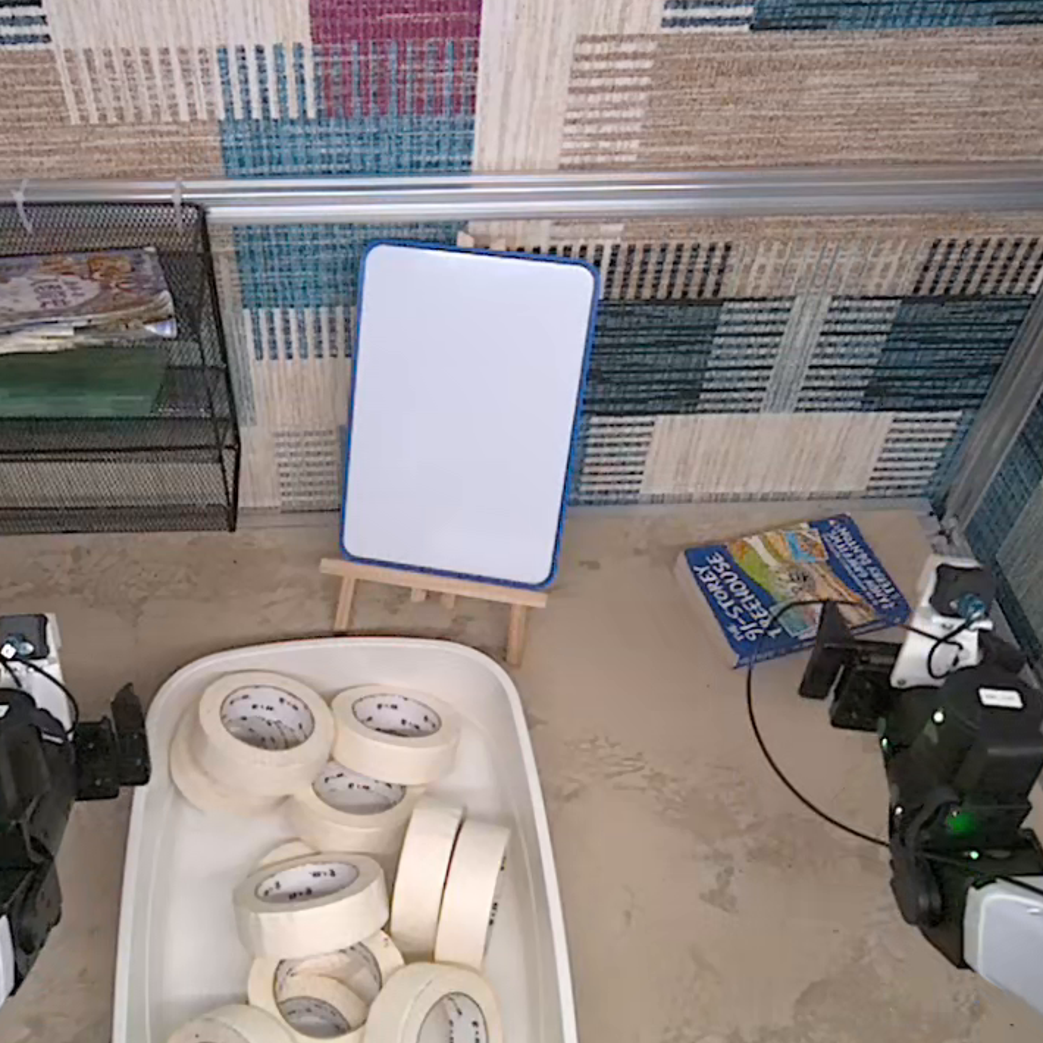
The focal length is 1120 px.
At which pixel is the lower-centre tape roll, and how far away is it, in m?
(326, 995), 0.855 m
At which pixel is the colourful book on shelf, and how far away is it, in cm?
(46, 294), 87.8 cm
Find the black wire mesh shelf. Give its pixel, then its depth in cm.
(66, 369), 106.0 cm
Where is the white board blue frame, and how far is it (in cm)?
(472, 370), 97.9 cm
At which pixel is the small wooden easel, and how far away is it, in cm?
(519, 600), 105.7 cm
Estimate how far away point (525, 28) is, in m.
0.877
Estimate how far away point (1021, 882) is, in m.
0.624
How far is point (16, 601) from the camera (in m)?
1.172
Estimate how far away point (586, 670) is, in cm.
111.6
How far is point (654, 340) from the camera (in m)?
1.123
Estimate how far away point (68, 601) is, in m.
1.171
